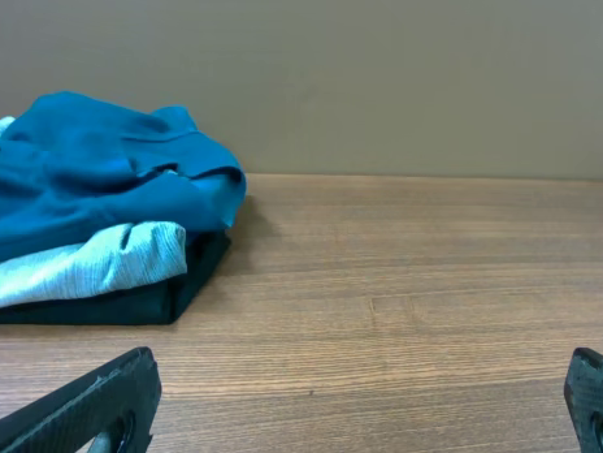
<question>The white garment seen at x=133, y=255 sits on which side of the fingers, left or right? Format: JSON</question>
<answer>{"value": "left"}</answer>
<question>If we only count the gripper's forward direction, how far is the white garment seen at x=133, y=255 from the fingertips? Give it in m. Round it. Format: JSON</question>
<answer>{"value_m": 0.20}</answer>
